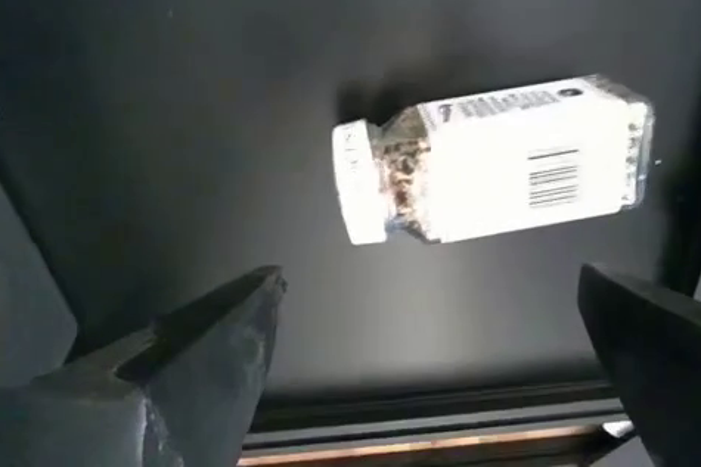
Q: the move, not forward, that aims the claw at the white-lidded spice jar in centimetres?
A: 2.4 right / 1.1 up
Q: Is the white-lidded spice jar beyond where the jaws end up after a 11 cm advance along their pointing direction? (yes/no)
A: No
